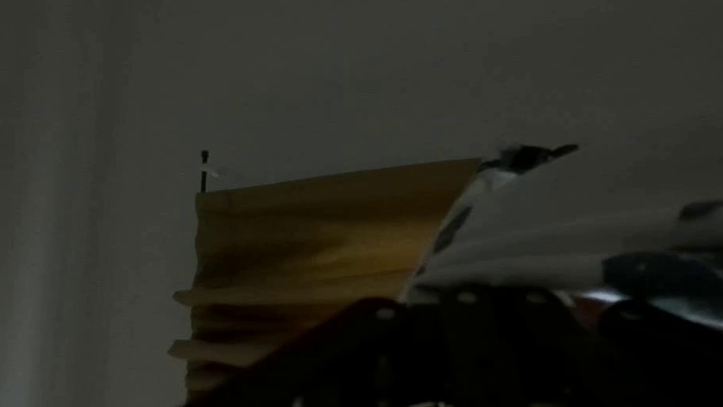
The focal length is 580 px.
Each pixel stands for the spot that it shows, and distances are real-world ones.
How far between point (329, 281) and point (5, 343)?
631 mm

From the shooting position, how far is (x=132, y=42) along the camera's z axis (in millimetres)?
1388

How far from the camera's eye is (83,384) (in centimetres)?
119.9

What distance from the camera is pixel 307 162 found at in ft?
3.749

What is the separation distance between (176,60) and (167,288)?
52.3 centimetres

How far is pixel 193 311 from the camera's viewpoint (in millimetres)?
1052

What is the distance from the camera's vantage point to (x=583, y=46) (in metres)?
1.022

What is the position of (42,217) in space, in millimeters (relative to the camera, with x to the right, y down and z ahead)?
(-658, 28, 1191)

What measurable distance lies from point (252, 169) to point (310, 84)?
0.211 metres

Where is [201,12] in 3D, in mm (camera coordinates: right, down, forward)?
(-371, -444, 1339)

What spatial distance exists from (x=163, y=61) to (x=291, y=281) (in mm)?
648

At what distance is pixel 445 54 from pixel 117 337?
0.879m

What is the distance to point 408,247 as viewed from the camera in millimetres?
1011

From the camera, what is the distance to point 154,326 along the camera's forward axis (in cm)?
118.0

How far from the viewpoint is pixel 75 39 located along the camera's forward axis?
132.6cm

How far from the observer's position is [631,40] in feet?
3.275

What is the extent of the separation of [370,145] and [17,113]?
72.4 centimetres

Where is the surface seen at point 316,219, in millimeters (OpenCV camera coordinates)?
(-84, 30, 1072)
